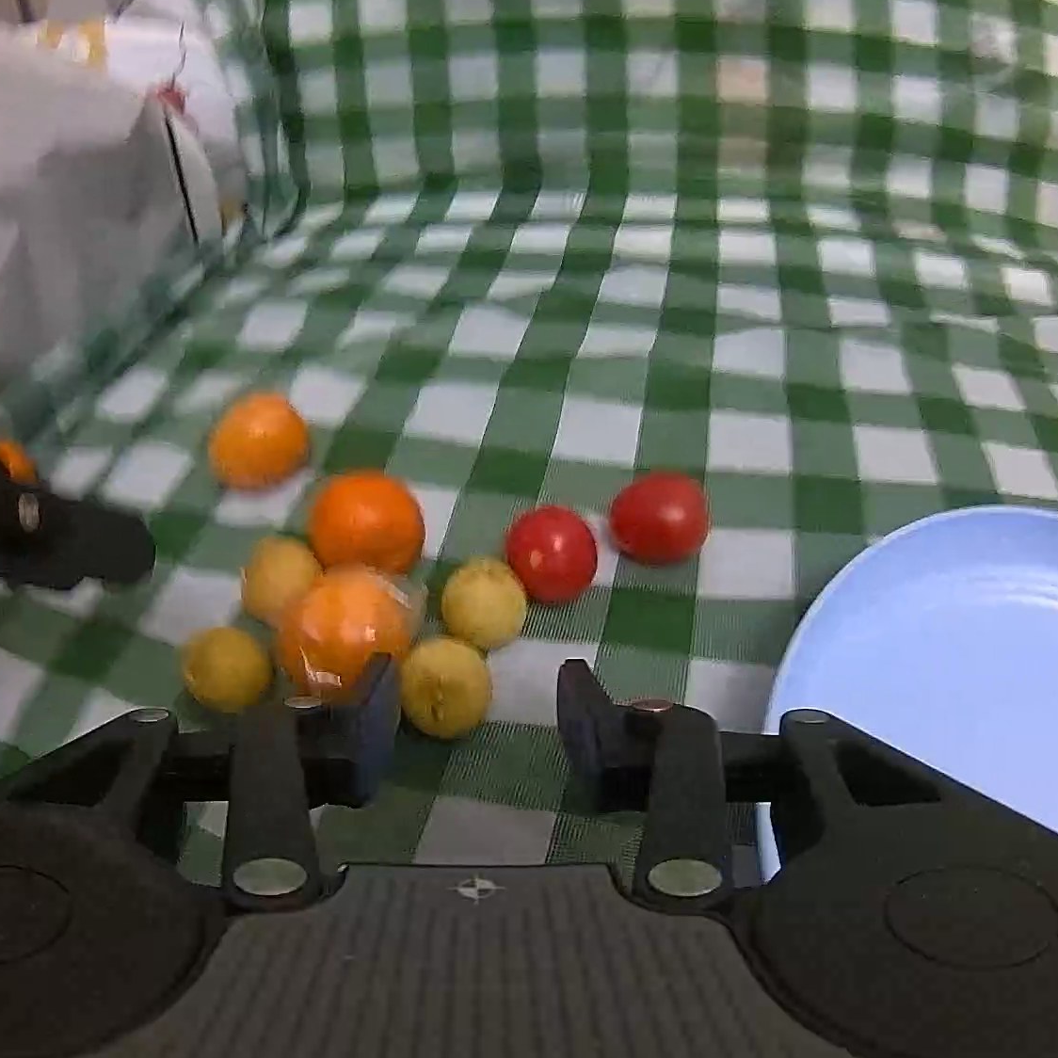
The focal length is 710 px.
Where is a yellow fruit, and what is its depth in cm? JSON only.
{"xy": [445, 677], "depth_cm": 18.6}
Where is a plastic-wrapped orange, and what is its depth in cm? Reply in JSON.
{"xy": [356, 614], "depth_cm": 18.9}
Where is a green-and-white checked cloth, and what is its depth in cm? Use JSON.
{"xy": [838, 201], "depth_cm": 40.5}
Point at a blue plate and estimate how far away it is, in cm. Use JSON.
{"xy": [1026, 651], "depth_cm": 17.2}
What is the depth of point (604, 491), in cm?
26.0
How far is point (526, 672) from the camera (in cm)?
20.8
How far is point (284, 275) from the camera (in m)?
0.425
